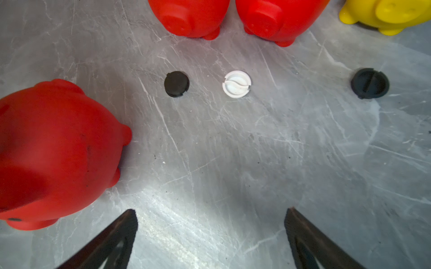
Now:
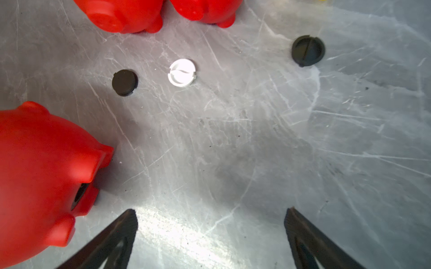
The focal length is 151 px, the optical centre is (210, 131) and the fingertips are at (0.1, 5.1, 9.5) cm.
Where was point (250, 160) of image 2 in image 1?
[299, 184]
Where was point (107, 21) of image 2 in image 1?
[177, 24]
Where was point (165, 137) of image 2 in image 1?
[212, 146]
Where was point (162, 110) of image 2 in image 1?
[211, 118]
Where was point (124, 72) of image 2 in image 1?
[177, 74]
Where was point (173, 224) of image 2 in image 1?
[212, 235]
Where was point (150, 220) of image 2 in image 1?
[189, 226]
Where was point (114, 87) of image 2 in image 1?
[166, 87]
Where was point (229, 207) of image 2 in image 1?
[273, 228]
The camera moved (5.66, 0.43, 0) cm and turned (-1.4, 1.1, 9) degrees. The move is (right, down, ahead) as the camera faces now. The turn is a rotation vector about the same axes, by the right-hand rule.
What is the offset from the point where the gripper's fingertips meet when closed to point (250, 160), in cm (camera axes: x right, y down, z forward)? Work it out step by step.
In image 1: (299, 184)
Lens distortion: small
With the camera's turn undone = (299, 184) rotated by (1.4, -1.1, -9) degrees = (301, 165)
Disparity in x = 301 - 250 = 51 px
Pixels from centre = 301 - 210 = 91 px
Depth = (focal length * move right - pixels from centre * move ahead) / disparity = (151 * 5.66 - 91 * 0) / 51 = (854.66 - 0) / 51 = 854.66 / 51 = 16.8 cm
Right of the camera: about 4.4 cm
Down from the camera: about 3.0 cm
Offset = (right, down, depth) - fingertips = (4.4, 3.0, 16.8) - (0.1, 5.1, 9.5) = (4.3, -2.1, 7.3) cm
If I closed now, would that point be between the fingertips? no
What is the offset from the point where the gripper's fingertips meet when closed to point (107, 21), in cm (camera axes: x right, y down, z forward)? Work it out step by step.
In image 1: (177, 24)
Lens distortion: small
With the camera's turn undone = (177, 24) rotated by (1.4, -1.1, -9) degrees = (156, 25)
Disparity in x = 156 - 107 = 49 px
Pixels from centre = 156 - 210 = -54 px
Depth = (focal length * move right - pixels from centre * move ahead) / disparity = (151 * 5.66 - (-54) * 0) / 49 = (854.66 - 0) / 49 = 854.66 / 49 = 17.4 cm
Right of the camera: about -12.0 cm
Down from the camera: about -11.9 cm
Offset = (right, down, depth) - fingertips = (-12.0, -11.9, 17.4) - (0.1, 5.1, 9.5) = (-12.1, -17.0, 7.9) cm
If I closed now, would that point be between the fingertips? no
